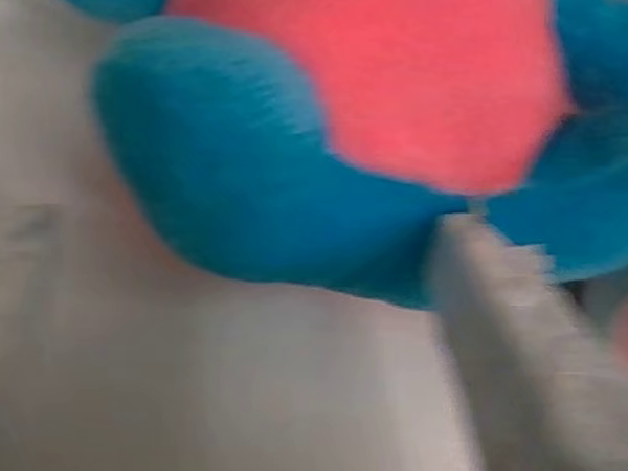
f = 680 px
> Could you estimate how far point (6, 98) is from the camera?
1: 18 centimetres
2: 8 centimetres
1
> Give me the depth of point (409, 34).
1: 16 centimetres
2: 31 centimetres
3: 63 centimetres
1
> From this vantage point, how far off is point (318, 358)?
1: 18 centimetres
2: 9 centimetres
1
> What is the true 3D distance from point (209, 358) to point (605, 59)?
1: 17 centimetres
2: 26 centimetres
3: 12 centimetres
3
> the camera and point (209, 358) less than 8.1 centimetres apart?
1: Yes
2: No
2
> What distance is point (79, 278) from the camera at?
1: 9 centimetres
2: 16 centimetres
2
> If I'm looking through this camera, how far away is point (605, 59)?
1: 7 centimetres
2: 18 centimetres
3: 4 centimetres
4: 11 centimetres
2
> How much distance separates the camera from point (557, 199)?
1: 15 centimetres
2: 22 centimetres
1
